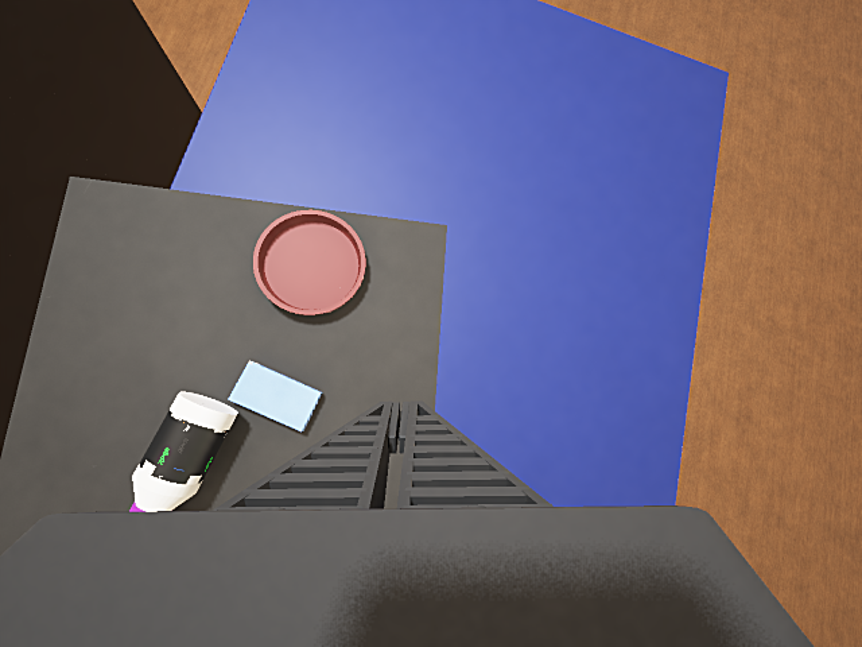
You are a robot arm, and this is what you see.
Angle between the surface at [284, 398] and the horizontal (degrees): 0
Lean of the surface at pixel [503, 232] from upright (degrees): 90
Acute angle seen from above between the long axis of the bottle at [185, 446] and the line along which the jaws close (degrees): 66
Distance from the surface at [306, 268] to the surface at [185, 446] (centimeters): 20
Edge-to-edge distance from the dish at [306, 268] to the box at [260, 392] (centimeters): 6
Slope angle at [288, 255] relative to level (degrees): 0
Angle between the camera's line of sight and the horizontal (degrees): 78
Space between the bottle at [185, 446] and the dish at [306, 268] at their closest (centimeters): 11
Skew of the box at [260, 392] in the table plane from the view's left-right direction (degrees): 24
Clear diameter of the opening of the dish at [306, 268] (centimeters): 10
